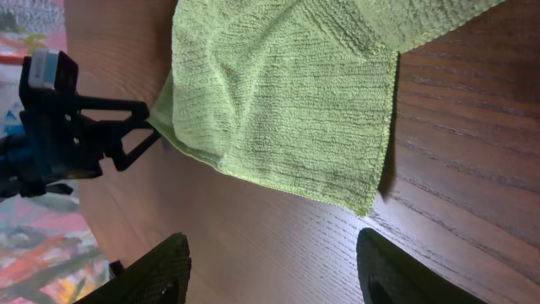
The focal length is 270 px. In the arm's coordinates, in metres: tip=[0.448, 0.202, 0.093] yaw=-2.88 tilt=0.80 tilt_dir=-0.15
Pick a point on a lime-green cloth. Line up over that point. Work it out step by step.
Lime-green cloth: at (272, 108)
Going straight down, the gripper lands at: (378, 193)
Error right in the picture ≈ -0.091 m
Error up in the picture ≈ 0.050 m
Picture right, in the arm's axes = (cos(yaw), sin(yaw)) = (cos(-2.88), sin(-2.88)) = (-0.966, -0.259)
Picture up, in the arm's axes = (-sin(yaw), cos(yaw)) = (0.259, -0.966)
Move = error right · picture right + error up · picture up = -0.091 · (-0.966, -0.259) + 0.050 · (0.259, -0.966) = (0.101, -0.025) m
Goal = tip + move = (0.448, 0.202) + (0.101, -0.025) = (0.549, 0.177) m
Distance to move = √(0.101² + (-0.025)²) = 0.104 m
Already lined up (within 0.02 m)? 0.104 ≥ 0.02, so no
